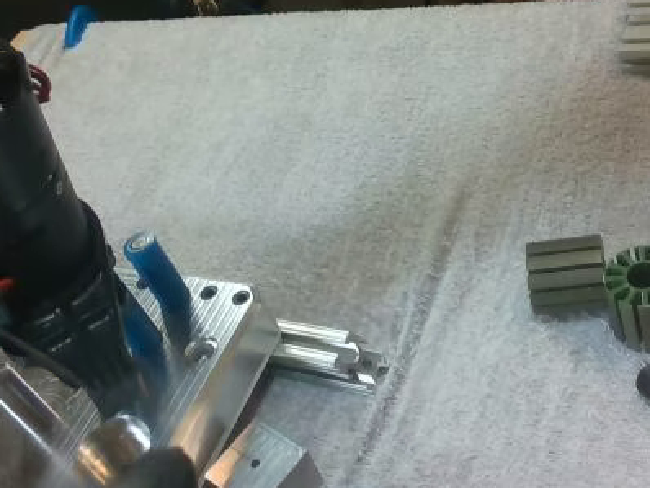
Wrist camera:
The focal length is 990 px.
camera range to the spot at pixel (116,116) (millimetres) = 821
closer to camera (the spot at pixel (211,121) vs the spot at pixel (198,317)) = spot at pixel (198,317)
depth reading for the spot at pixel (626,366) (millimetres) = 508
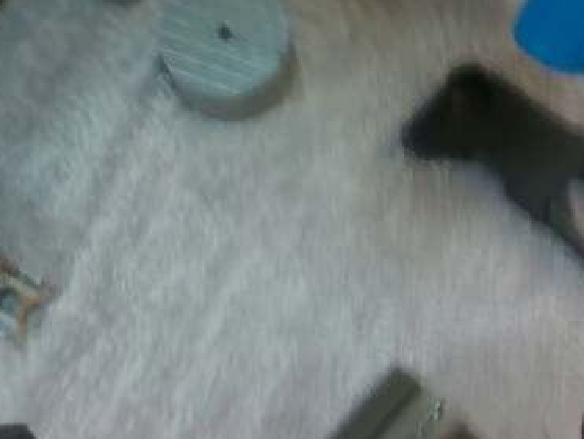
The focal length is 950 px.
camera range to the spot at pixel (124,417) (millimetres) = 348
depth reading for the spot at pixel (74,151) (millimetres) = 371
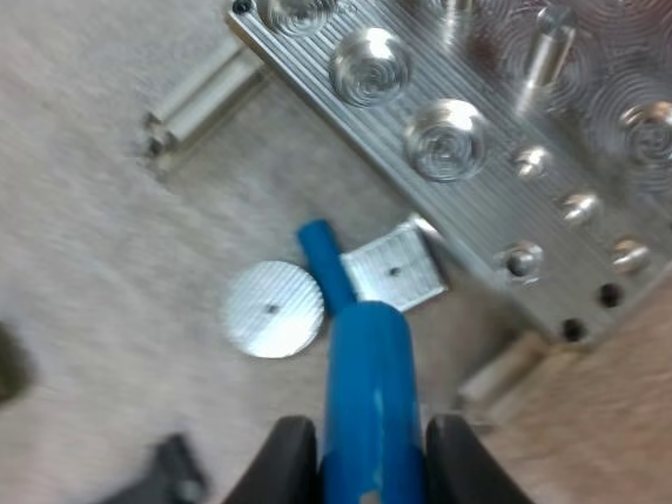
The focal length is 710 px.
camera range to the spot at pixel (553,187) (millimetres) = 324
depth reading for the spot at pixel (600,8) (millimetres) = 336
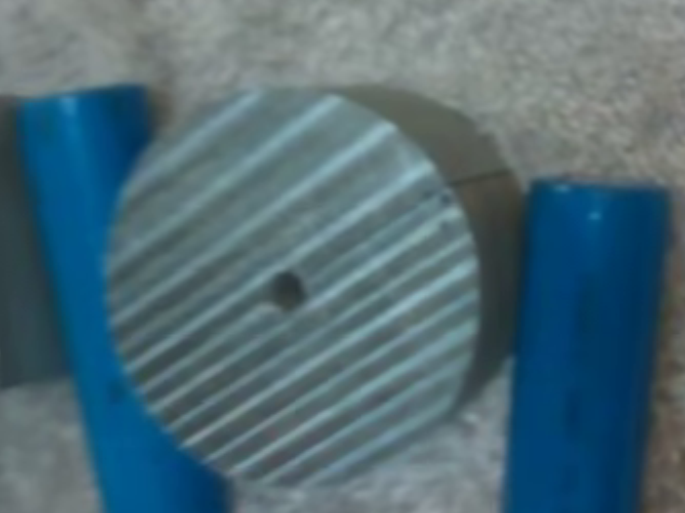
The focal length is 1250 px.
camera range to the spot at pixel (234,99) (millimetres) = 151
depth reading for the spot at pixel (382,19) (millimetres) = 173
